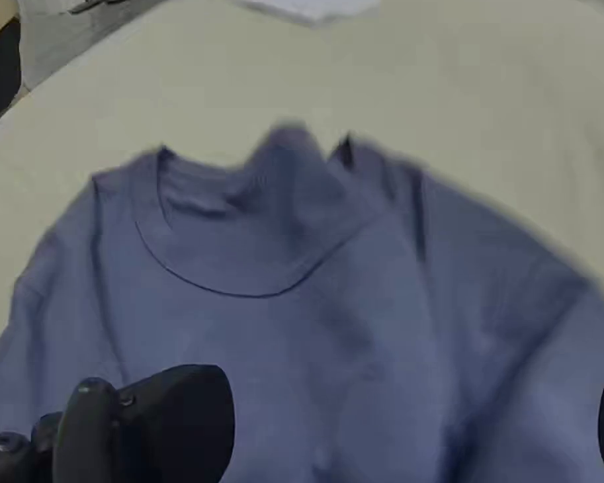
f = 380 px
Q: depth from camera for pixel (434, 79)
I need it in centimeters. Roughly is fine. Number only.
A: 29
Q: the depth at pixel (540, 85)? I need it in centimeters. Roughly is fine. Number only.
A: 28
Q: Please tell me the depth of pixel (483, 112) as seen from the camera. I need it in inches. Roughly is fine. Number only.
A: 10
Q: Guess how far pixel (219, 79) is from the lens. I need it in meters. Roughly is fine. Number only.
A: 0.31
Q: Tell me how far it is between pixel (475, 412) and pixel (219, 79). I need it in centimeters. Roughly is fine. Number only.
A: 31
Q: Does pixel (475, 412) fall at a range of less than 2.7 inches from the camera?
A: No.
